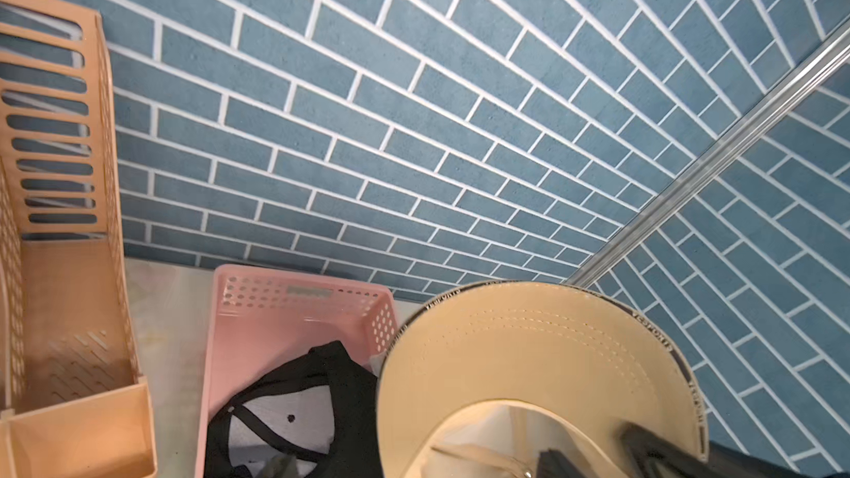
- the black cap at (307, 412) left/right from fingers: left: 13.5 centimetres
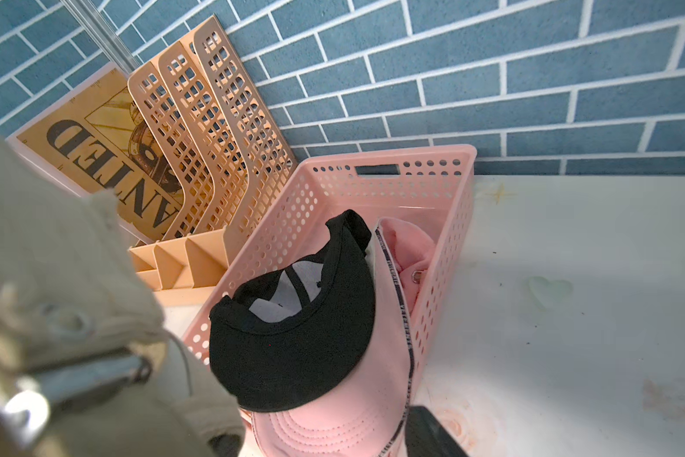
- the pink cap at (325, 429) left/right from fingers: right: 0.7 centimetres
